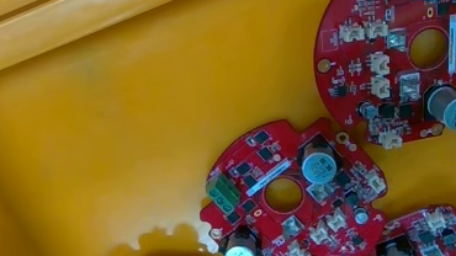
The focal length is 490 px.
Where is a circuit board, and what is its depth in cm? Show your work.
Location: (329, 229)
Endpoints: (258, 241), (355, 144)
Size in pixels = √((355 - 258)² + (241 - 144)²) = 137 px
Actual size ≈ 7.2 cm
Distance from the camera = focal length × actual size / size in pixels = 490 × 7.2 / 137 = 25.8 cm
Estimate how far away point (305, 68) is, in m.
0.230
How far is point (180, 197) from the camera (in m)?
0.256
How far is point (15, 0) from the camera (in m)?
0.157
